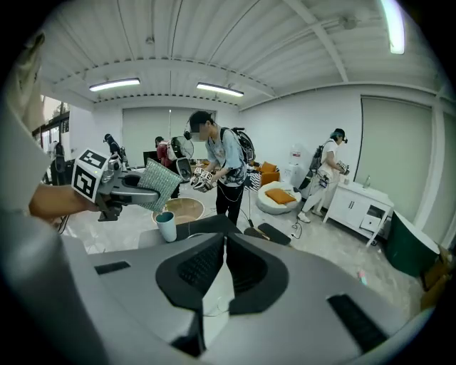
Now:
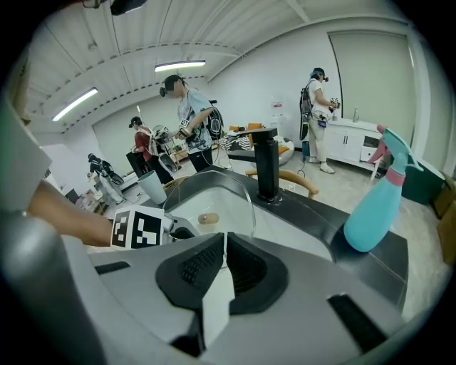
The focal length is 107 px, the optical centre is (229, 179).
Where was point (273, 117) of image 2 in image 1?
[289, 164]
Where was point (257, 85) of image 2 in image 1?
[283, 130]
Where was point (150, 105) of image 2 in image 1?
[181, 114]
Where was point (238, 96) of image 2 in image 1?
[262, 134]
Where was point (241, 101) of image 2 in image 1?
[264, 139]
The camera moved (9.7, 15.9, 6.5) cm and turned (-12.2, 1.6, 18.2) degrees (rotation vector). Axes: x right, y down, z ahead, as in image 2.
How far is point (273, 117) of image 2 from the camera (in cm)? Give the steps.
Same point in image 1: (289, 164)
Lens distortion: too large to triangulate
Depth by eye: about 213.8 cm
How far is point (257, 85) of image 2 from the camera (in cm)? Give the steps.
Same point in image 1: (283, 130)
Lens distortion: too large to triangulate
Depth by eye: about 223.5 cm
